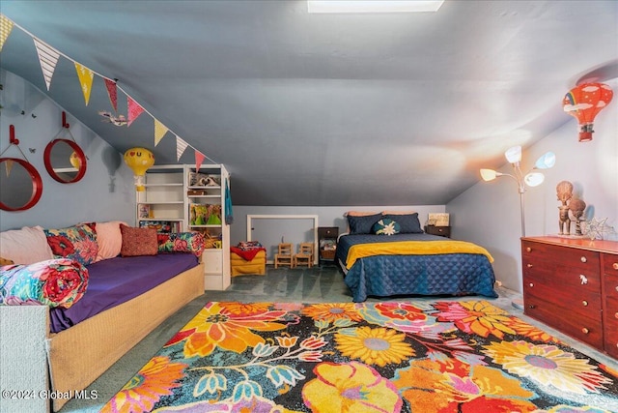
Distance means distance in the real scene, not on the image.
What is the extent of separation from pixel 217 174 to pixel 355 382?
330 cm

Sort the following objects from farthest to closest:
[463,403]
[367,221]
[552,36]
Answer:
[367,221]
[552,36]
[463,403]

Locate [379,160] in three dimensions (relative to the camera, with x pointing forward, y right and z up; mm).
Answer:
(3336, 898, 595)

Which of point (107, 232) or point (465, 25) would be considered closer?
point (465, 25)

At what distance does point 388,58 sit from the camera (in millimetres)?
1788

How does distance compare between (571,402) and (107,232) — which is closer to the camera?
(571,402)

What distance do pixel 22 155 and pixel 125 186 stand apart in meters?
1.21

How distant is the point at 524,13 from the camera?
4.73 ft

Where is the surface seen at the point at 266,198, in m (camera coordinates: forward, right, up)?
(4.38, -0.71, 0.13)

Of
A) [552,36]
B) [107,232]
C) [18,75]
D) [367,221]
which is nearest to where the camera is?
[552,36]

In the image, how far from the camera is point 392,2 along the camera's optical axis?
139cm

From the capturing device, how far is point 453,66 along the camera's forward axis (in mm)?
1861

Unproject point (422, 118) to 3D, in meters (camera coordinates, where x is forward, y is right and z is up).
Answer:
(2.53, 1.10, 0.85)

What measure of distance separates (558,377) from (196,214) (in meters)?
3.71

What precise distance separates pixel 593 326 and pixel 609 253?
543 millimetres

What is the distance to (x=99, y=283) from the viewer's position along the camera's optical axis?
1.82 m

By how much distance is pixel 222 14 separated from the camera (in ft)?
4.66

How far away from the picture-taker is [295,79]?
6.70 ft

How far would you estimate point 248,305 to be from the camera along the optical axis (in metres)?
2.71

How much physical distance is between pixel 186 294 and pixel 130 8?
96.4 inches

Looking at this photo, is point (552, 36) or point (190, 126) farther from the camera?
point (190, 126)

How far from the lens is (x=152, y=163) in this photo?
10.3 feet

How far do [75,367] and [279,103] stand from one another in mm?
2257
